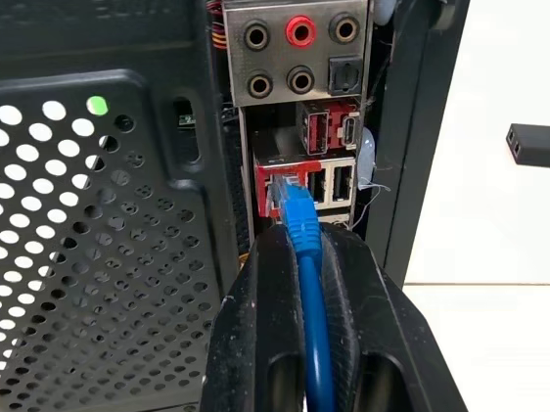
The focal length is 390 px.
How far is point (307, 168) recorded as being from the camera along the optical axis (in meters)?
0.124

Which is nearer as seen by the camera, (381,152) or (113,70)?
(113,70)

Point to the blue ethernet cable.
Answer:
(298, 211)

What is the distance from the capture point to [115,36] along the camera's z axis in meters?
0.089

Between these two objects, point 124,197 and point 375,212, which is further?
point 375,212

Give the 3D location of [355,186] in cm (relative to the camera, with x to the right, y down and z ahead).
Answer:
(2.7, -0.7, 13.2)

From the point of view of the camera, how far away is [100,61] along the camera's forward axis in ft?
0.299

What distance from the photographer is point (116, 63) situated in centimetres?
9.2

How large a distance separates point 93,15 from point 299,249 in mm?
71

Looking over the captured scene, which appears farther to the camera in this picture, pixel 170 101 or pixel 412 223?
pixel 412 223

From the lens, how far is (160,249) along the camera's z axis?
0.412 ft

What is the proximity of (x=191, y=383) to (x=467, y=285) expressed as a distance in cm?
17.8

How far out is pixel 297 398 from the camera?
2.39 inches

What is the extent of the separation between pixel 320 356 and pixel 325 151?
7.0cm

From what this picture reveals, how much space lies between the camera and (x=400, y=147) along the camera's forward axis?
0.124 metres

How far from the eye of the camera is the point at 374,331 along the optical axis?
2.41 inches

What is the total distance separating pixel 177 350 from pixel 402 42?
0.450ft

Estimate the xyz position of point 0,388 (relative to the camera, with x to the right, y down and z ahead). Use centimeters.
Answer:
(-10.9, 7.2, 14.9)
